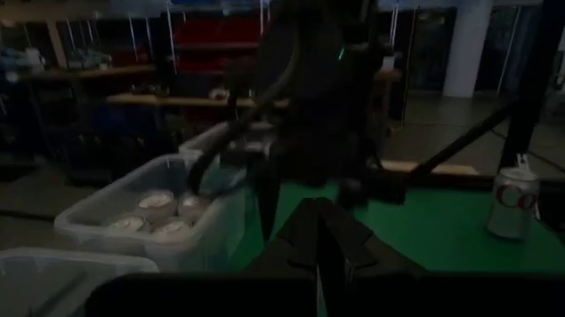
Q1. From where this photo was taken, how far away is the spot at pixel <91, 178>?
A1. 2.7 m or so.

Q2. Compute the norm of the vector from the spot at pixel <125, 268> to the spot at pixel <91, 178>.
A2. Around 2.9 m, point to point.

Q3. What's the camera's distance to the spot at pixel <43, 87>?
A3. About 3.0 m.

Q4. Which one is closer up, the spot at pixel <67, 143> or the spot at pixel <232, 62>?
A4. The closer one is the spot at pixel <67, 143>.

